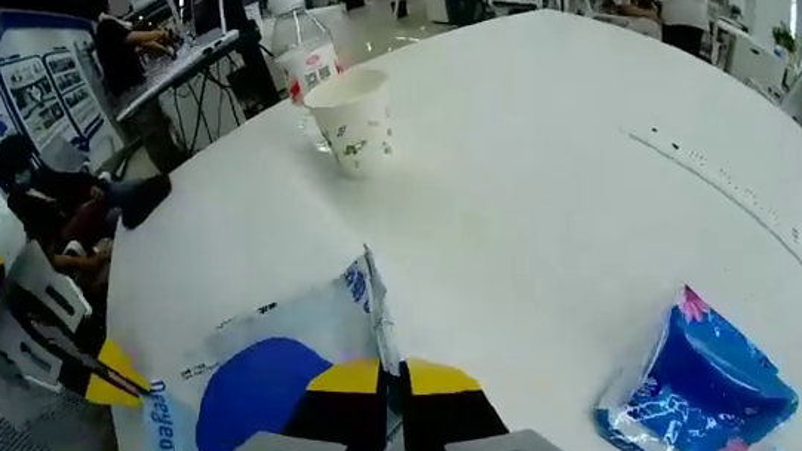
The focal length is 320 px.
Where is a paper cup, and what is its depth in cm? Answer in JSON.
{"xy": [353, 120], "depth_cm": 22.7}
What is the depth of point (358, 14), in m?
4.371
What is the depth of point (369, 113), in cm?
22.8
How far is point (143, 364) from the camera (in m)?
0.182
